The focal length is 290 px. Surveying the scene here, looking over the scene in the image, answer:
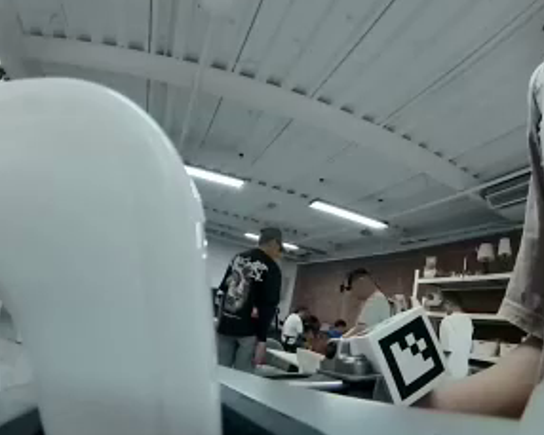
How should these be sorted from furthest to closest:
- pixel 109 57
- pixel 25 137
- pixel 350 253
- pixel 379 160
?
pixel 350 253 → pixel 379 160 → pixel 109 57 → pixel 25 137

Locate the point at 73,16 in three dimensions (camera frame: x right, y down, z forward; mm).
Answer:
(-1422, -1696, 1642)

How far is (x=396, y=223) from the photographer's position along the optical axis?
16.679 feet

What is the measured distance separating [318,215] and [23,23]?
4.87m

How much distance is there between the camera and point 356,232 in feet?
17.41

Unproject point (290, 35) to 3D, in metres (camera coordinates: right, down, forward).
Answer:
(0.217, -1.314, 2.010)

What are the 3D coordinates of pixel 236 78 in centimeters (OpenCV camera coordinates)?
(-23.2, -117.2, 234.2)

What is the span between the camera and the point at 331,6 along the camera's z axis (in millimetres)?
1762

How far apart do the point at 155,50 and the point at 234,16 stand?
767 mm

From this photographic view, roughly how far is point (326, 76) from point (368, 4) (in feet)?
2.38

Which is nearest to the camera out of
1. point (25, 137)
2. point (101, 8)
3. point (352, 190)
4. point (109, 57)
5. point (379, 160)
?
point (25, 137)

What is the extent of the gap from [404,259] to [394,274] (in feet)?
1.00

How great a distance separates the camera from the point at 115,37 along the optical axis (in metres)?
1.92

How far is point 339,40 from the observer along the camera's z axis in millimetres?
2028

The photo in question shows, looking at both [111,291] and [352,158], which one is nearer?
[111,291]

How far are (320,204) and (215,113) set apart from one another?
5.993 ft

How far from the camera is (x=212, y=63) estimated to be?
2.29m

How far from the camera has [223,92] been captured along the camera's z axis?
2318mm

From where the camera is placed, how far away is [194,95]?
7.547 feet

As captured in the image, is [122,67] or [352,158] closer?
[122,67]

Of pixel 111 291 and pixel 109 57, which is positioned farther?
pixel 109 57

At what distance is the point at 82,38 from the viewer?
74.33 inches

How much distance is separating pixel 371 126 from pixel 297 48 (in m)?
1.08
